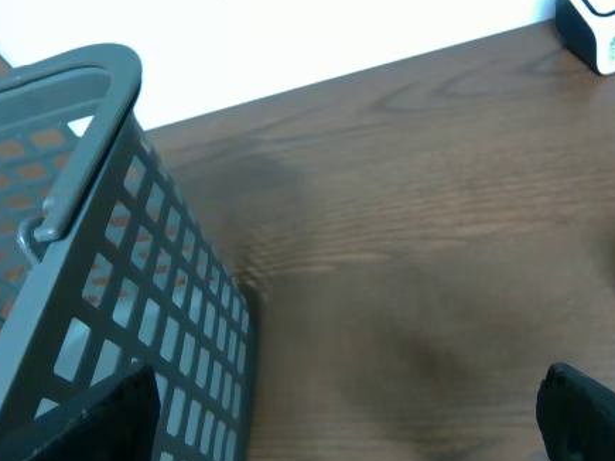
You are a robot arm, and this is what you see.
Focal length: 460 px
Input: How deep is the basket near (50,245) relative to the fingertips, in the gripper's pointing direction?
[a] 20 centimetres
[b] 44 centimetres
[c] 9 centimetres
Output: c
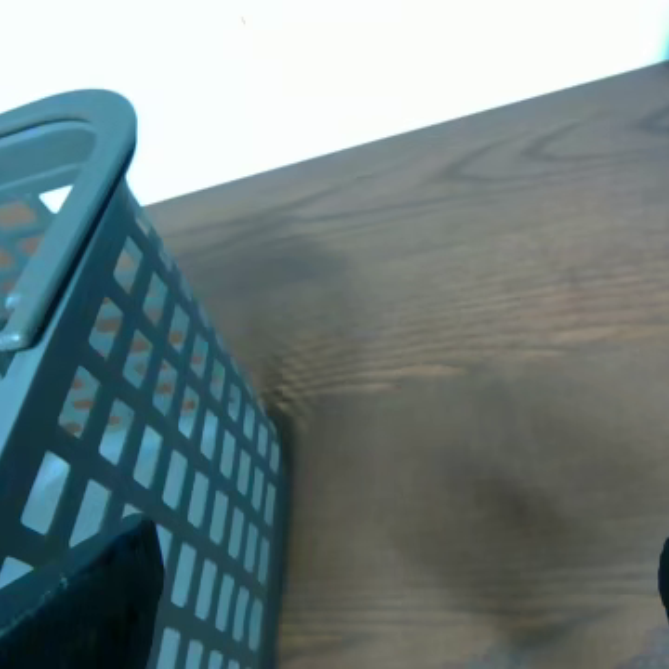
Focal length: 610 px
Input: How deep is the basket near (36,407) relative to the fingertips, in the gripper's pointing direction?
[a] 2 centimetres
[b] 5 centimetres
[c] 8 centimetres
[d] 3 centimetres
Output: c
